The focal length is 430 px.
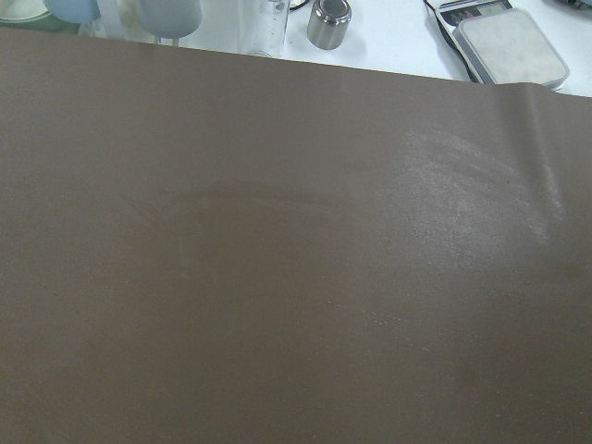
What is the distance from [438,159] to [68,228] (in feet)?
1.258

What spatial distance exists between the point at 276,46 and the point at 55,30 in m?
0.270

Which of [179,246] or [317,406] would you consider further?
[179,246]

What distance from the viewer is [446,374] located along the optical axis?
39.6 cm

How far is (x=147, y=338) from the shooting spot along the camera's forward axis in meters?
0.364

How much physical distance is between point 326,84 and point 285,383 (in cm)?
32.3

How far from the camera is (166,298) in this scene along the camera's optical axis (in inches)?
14.92

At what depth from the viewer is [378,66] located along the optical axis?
65.1 centimetres

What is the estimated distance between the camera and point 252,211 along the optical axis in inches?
16.62

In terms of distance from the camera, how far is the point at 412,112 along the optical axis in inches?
19.62

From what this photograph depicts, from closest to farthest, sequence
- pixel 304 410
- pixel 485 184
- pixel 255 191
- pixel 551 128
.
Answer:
pixel 304 410
pixel 255 191
pixel 485 184
pixel 551 128

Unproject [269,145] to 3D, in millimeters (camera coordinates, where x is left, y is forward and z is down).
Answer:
(28, 451, -83)

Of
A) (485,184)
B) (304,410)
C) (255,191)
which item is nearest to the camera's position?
(304,410)

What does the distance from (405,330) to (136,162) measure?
305mm

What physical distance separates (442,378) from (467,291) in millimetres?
90

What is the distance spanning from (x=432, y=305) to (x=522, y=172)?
0.667 feet

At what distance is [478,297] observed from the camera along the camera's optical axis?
0.429 meters

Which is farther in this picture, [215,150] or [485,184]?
[485,184]

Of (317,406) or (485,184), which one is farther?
(485,184)

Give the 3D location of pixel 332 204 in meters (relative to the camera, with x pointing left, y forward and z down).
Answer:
(-0.037, 0.439, -0.020)

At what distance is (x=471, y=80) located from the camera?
66.5 centimetres

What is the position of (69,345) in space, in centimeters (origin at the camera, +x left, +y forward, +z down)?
(18.6, 35.2, 9.9)

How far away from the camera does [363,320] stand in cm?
40.1
